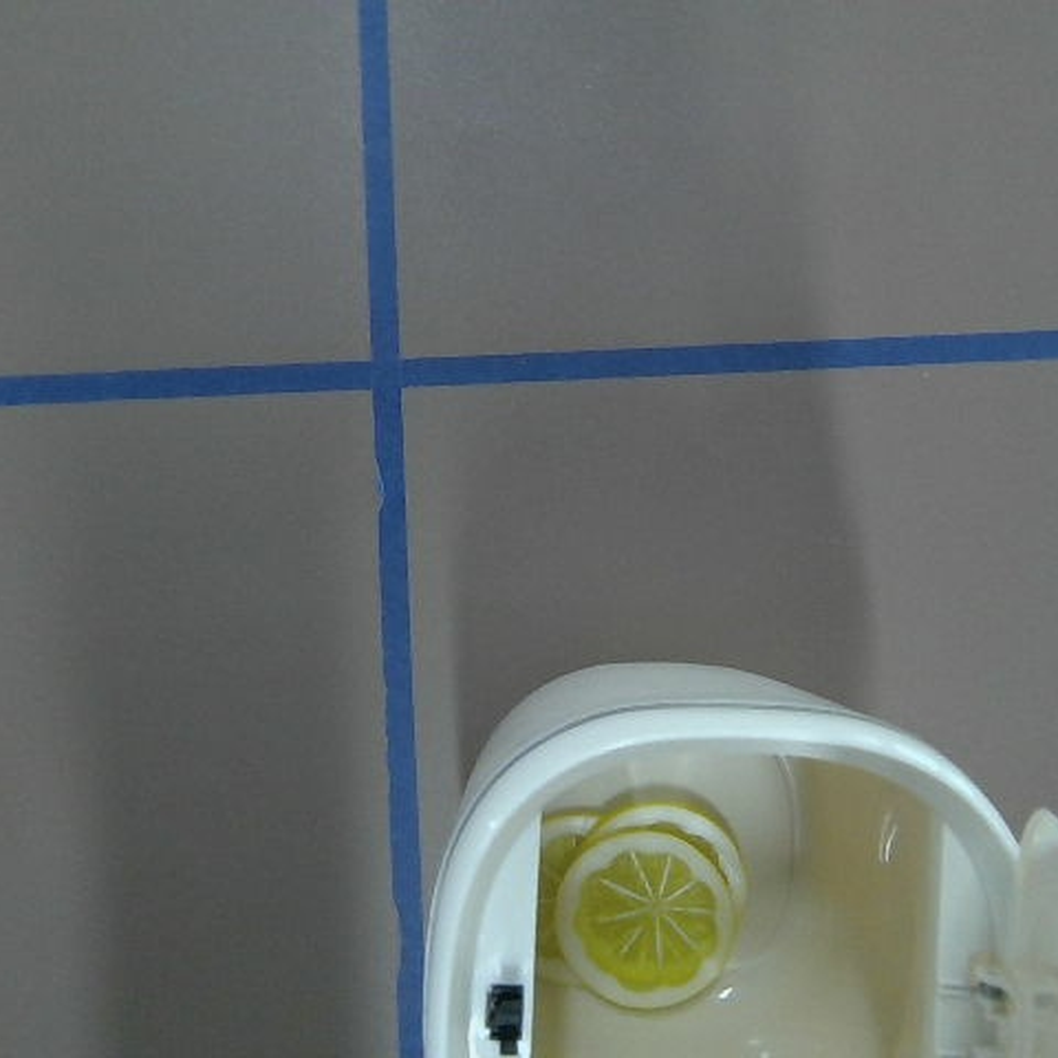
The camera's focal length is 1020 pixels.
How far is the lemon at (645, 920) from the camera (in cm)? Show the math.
True size ≈ 5.7 cm
Edges: (645, 829), (645, 1008)
Size in pixels = 1008 - 829 = 179 px
Depth = focal length × true size / size in pixels = 1020 × 5.7 / 179 = 32.5 cm
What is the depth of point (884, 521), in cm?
35.7
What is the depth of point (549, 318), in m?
0.353
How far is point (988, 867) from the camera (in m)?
0.224
